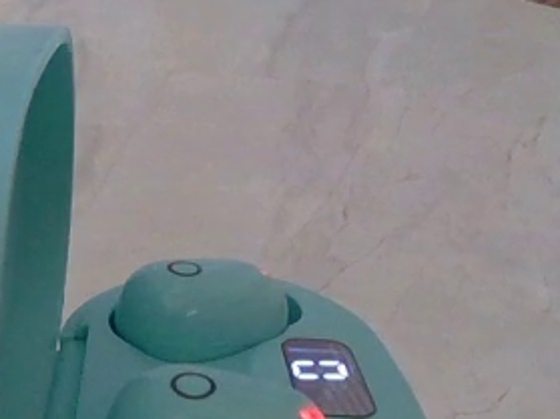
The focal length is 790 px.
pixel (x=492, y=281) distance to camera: 379 mm
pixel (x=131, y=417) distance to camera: 68 mm
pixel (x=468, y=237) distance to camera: 402 mm
